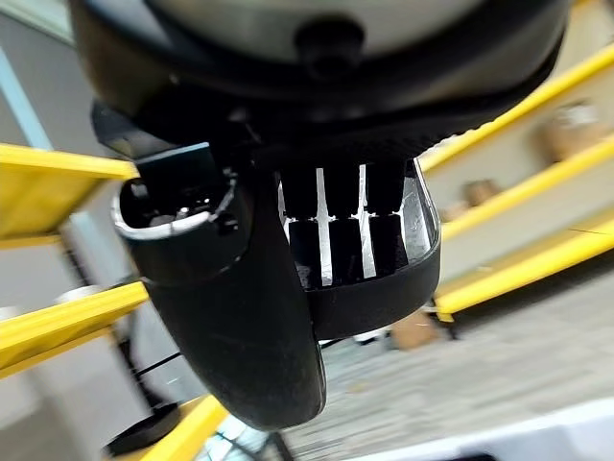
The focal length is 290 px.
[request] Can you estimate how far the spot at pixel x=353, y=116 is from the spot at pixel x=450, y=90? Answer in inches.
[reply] Looks like 0.6 inches.
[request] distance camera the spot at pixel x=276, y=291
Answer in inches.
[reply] Looks like 3.1 inches.
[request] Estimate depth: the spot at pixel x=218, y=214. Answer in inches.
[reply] 2.5 inches.
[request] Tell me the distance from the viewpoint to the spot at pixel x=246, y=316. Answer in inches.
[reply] Roughly 3.1 inches.
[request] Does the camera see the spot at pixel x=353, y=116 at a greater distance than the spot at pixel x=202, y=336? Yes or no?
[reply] no
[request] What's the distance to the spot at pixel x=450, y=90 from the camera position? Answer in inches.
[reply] The spot at pixel x=450, y=90 sits about 1.8 inches away.
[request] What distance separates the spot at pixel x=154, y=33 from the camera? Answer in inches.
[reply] The spot at pixel x=154, y=33 sits about 1.6 inches away.
